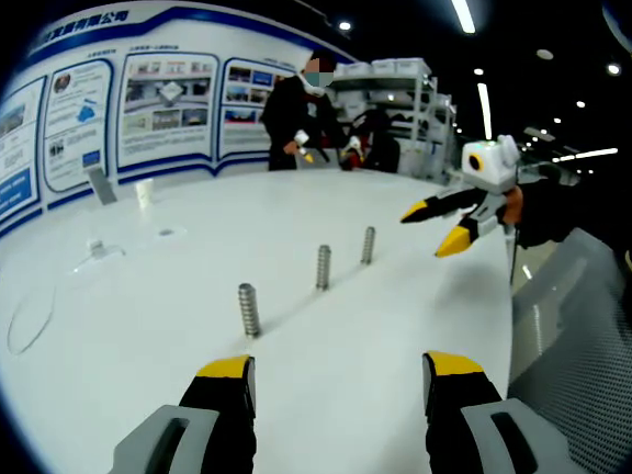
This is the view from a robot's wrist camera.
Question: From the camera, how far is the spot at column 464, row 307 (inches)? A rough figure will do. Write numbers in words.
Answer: Ten inches.

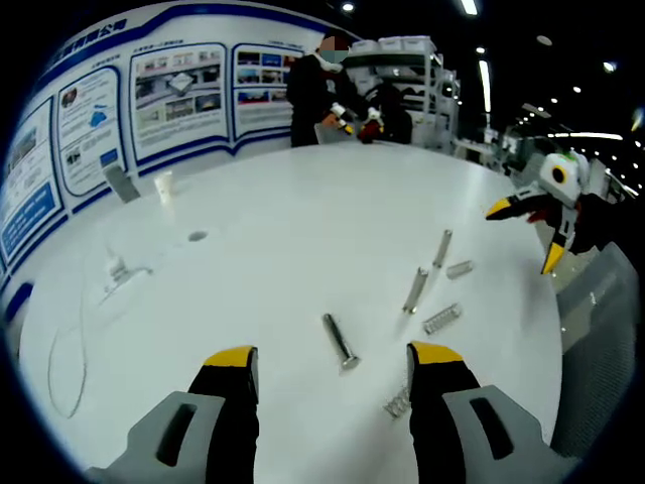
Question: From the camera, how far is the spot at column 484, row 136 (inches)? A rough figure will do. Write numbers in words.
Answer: One hundred fifty inches.

